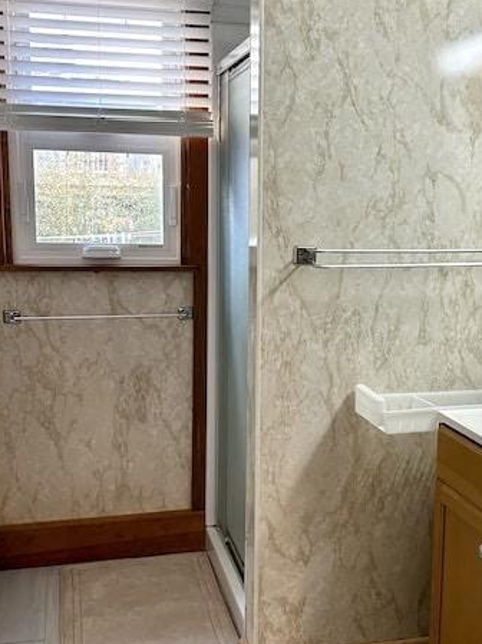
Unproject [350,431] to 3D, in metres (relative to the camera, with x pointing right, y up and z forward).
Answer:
(0.31, -0.31, 2.35)

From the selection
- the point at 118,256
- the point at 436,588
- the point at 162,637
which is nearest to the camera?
the point at 436,588

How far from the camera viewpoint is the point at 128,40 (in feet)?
10.3

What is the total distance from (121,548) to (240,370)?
3.18 ft

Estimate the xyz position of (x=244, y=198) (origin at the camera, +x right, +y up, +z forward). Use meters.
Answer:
(0.01, 0.43, 2.88)

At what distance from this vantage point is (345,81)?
221 cm

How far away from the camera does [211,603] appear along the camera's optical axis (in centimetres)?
301

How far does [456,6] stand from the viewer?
2.25m

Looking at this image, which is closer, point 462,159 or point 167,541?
point 462,159

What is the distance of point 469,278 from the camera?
7.79 ft

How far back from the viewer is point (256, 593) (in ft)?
7.72

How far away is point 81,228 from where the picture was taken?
10.6 ft

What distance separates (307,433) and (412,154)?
2.73 feet

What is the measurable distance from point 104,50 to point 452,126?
146 centimetres

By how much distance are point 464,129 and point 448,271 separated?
15.6 inches

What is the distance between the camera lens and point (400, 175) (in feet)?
7.48

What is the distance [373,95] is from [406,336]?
67 centimetres

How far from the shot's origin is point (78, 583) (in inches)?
125

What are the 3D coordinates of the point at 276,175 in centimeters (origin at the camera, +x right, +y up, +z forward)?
(9, 39, 221)

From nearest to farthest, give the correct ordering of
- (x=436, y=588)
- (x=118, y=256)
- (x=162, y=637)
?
(x=436, y=588)
(x=162, y=637)
(x=118, y=256)

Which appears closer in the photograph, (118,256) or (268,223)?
(268,223)

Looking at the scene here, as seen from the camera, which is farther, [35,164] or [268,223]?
[35,164]

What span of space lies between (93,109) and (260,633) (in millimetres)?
1957
